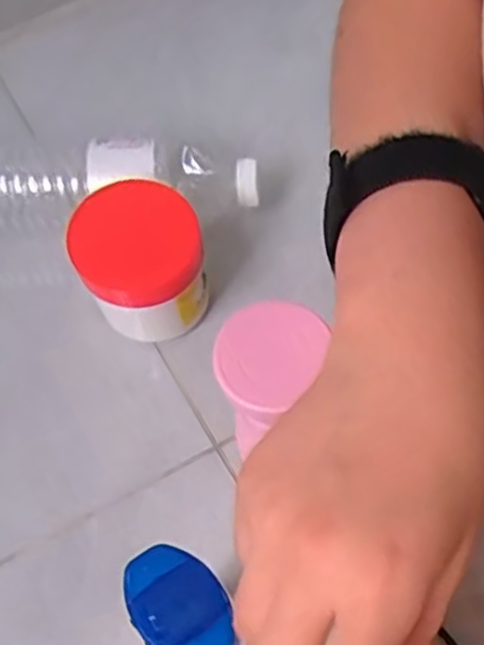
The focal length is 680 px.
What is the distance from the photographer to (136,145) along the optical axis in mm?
516

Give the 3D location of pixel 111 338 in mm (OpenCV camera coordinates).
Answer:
(-92, 17, 522)

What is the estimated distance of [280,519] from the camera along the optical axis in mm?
183

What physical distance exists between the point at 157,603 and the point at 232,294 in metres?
0.298

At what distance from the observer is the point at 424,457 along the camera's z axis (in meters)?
0.183

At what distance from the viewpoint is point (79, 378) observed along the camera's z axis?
511mm

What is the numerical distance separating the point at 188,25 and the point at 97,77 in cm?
9.2

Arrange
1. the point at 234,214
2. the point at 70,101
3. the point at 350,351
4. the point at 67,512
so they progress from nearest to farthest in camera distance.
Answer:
the point at 350,351, the point at 67,512, the point at 234,214, the point at 70,101

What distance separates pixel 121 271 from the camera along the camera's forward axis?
44.5 cm

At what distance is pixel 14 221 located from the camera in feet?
1.763

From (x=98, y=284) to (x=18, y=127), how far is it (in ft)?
0.735

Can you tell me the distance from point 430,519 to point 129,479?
30.3cm

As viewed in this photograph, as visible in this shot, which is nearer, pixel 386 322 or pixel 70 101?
pixel 386 322

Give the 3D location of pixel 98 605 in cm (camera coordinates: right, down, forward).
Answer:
(-8.8, 17.3, 39.9)

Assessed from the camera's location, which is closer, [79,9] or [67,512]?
[67,512]

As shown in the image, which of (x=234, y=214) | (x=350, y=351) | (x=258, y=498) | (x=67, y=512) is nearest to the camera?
(x=258, y=498)

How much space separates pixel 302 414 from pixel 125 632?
25.5cm

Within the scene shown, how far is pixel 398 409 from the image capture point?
0.633 feet

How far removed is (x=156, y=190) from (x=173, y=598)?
0.287 m

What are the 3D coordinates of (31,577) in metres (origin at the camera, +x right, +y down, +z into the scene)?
(-0.130, 0.159, 0.415)

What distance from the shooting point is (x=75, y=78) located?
63.3cm

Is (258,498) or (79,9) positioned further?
(79,9)

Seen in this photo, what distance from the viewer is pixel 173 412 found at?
1.566 feet
